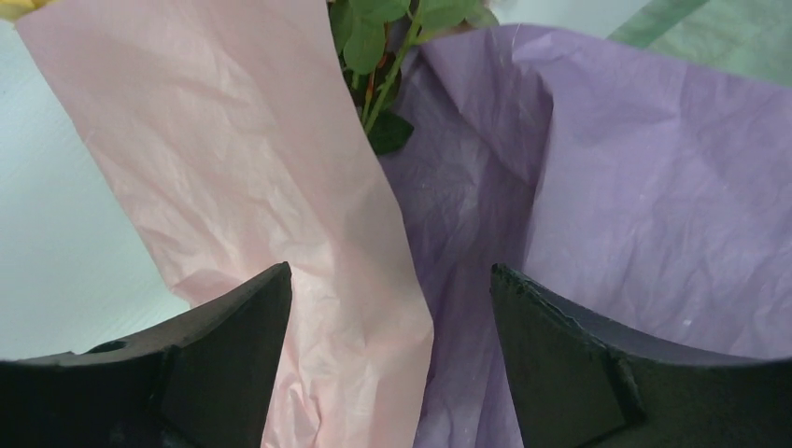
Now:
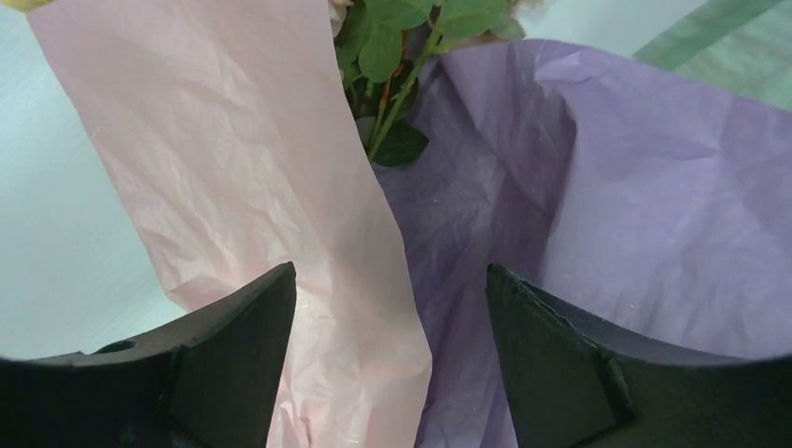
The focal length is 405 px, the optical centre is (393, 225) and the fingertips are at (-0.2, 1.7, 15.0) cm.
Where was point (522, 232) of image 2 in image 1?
[507, 211]
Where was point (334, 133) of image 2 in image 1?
[332, 118]
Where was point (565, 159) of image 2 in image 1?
[544, 131]
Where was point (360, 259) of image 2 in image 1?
[360, 236]
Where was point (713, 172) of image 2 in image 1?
[674, 133]
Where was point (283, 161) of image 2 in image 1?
[281, 150]
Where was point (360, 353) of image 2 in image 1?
[364, 329]
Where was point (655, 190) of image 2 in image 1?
[625, 153]
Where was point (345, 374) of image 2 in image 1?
[351, 351]
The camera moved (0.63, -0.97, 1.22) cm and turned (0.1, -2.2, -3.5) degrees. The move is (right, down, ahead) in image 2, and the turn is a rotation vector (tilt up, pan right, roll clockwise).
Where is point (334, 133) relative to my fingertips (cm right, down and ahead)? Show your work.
Match in image 1: (332, 118)
Lens distortion: small
With the camera's turn undone = (332, 118) rotated by (-0.1, 2.2, 3.5) degrees = (354, 116)
Parallax in x = 354 - 334 = 20 px
Pixels from centre = 354 - 393 = -39 px
Depth = (focal length * move right - pixels from centre * move ahead) / parallax = (405 * 0.63 - (-39) * 1.22) / 20 = (255.15 - (-47.58)) / 20 = 302.73 / 20 = 15.1 cm
Right of the camera = (x - centre x) * depth / focal length = (334 - 393) * 15.1 / 405 = -2.2 cm
Down from the camera = (y - centre y) * depth / focal length = (133 - 225) * 15.1 / 405 = -3.4 cm
Offset = (right, down, depth) - fingertips = (-2.2, -3.4, 15.1) - (-0.2, 1.7, 15.0) = (-2.0, -5.1, 0.1) cm
Between the fingers? no
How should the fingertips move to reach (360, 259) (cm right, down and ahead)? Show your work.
Match in image 1: (360, 236)
Lens distortion: small
With the camera's turn undone = (360, 236) rotated by (-0.1, 2.2, 3.5) degrees = (375, 235)
Parallax in y = 235 - 259 = -24 px
Pixels from centre = 235 - 225 = 10 px
Depth = (focal length * move down - pixels from centre * move ahead) / parallax = (405 * (-0.97) - 10 * 1.22) / (-24) = (-392.85 - 12.2) / (-24) = -405.05 / (-24) = 16.9 cm
Right of the camera = (x - centre x) * depth / focal length = (360 - 393) * 16.9 / 405 = -1.4 cm
Down from the camera = (y - centre y) * depth / focal length = (259 - 225) * 16.9 / 405 = 1.4 cm
Offset = (right, down, depth) - fingertips = (-1.4, 1.4, 16.9) - (-0.2, 1.7, 15.0) = (-1.2, -0.3, 1.9) cm
Between the fingers? maybe
